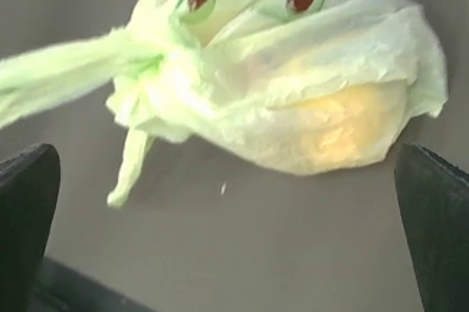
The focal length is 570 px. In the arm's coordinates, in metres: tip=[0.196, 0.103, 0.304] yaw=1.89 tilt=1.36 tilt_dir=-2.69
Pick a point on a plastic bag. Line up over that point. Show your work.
Plastic bag: pixel (292, 58)
Going straight down, the gripper lands at: (452, 271)
Gap right in the image ≈ -0.067 m
Gap up in the image ≈ 0.135 m
Image right, in the arm's axes = (cos(yaw), sin(yaw)) = (cos(1.89), sin(1.89)) = (-0.314, 0.949)
Image up, in the arm's axes = (-sin(yaw), cos(yaw)) = (-0.949, -0.314)
Move = gap right * image right + gap up * image up = -0.067 * (-0.314, 0.949) + 0.135 * (-0.949, -0.314) = (-0.107, -0.106) m
Goal = tip + move = (0.196, 0.103) + (-0.107, -0.106) = (0.089, -0.003) m
Length of the move = sqrt((-0.107)^2 + (-0.106)^2) = 0.151 m
Already lined up (within 0.02 m)? 0.151 >= 0.02, so no
